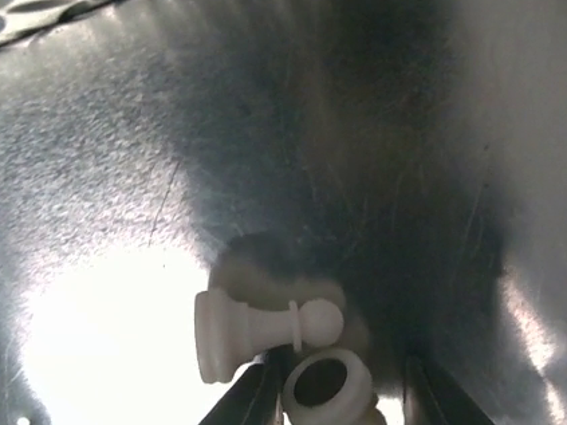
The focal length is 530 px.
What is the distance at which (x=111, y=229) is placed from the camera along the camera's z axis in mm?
95

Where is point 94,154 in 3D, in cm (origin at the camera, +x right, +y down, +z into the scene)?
(-3.2, -1.0, 9.2)

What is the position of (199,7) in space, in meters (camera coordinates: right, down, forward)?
(-0.013, -0.032, 0.083)

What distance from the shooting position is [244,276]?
9.4cm

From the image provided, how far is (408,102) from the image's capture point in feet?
0.270

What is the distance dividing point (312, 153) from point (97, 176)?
3.7 centimetres

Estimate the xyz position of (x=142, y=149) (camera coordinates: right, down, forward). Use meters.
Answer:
(-0.024, -0.011, 0.090)

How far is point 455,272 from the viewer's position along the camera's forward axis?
3.48 inches

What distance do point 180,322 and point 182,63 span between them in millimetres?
46

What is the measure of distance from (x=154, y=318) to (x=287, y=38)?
0.055 m

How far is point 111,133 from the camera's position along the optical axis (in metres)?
0.091

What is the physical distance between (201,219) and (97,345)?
33mm

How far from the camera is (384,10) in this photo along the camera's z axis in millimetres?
79

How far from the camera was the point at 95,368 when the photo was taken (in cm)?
10.3

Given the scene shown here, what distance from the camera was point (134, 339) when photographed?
0.100 meters

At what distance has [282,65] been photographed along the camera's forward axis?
0.084m

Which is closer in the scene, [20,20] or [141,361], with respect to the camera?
[20,20]
